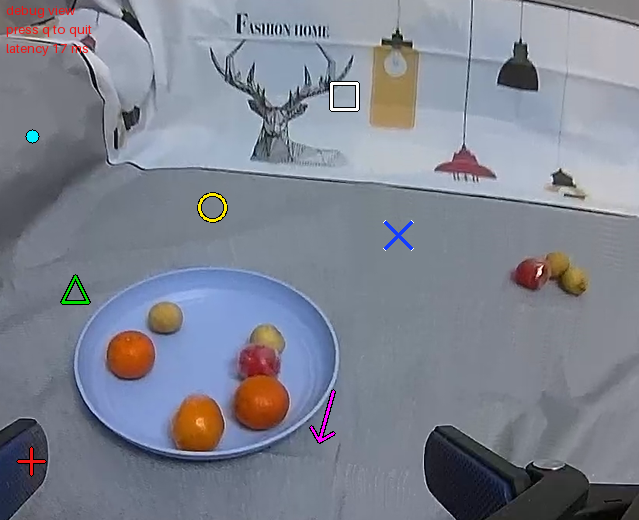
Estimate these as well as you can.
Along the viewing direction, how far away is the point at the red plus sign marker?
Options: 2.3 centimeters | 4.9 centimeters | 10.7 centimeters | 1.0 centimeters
10.7 centimeters
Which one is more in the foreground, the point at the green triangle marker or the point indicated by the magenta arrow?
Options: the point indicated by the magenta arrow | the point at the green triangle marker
the point indicated by the magenta arrow
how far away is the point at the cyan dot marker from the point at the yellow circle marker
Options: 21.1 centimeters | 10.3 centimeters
21.1 centimeters
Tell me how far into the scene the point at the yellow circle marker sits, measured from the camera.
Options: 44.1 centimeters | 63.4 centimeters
63.4 centimeters
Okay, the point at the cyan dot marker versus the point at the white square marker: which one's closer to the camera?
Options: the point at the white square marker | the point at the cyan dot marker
the point at the cyan dot marker
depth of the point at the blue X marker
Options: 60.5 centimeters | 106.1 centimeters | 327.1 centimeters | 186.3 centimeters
60.5 centimeters
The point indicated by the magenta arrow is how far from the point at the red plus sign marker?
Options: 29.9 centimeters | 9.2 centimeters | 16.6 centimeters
29.9 centimeters
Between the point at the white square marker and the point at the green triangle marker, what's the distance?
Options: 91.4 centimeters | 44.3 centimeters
44.3 centimeters
